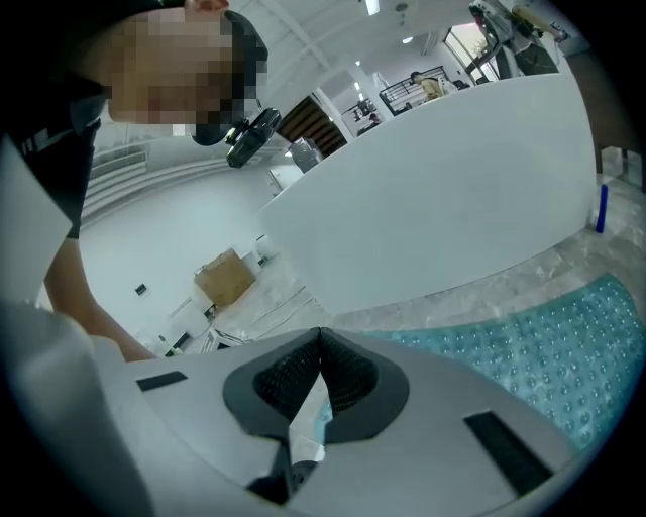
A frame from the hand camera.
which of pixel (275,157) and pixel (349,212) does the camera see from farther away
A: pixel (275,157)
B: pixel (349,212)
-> A
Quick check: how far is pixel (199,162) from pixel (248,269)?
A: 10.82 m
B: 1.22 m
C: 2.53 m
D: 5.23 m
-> C
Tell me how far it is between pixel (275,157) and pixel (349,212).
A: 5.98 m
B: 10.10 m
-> A
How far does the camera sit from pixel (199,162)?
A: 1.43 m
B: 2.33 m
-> B
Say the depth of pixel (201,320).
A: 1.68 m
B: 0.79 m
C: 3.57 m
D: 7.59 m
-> A
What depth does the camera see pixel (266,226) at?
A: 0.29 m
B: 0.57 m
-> B
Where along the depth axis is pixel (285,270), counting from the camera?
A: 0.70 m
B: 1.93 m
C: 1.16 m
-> B
